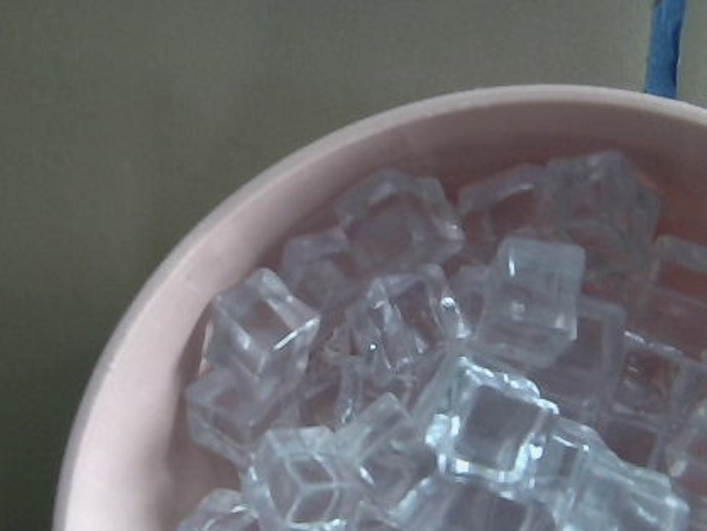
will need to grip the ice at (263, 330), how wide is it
1.2 in

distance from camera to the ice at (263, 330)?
7.7 in

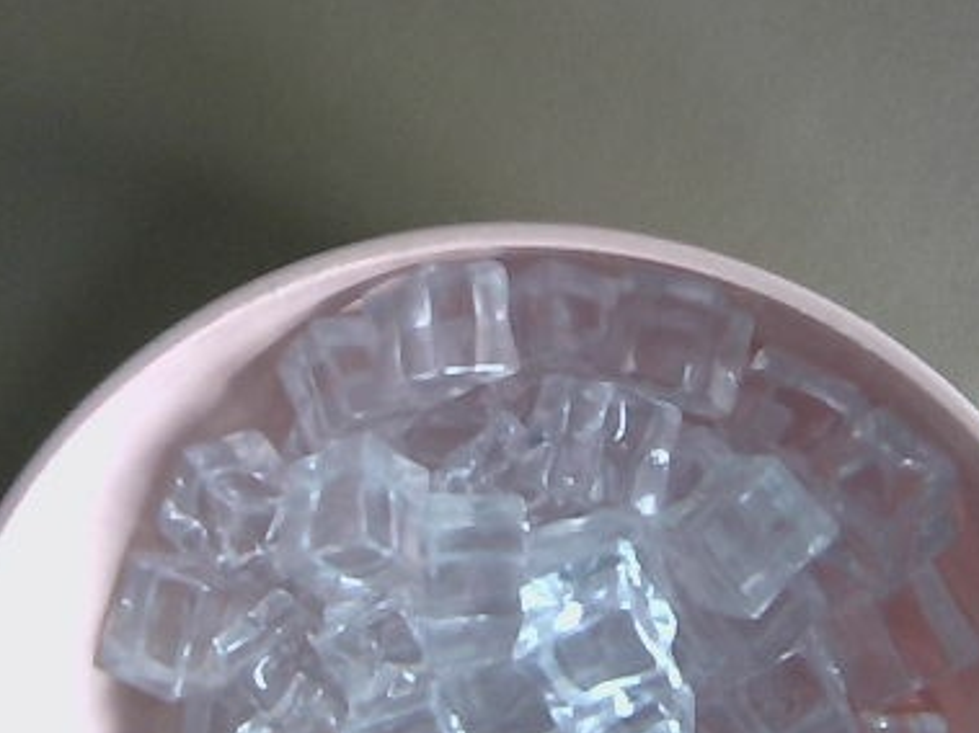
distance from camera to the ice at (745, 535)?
8.5 in

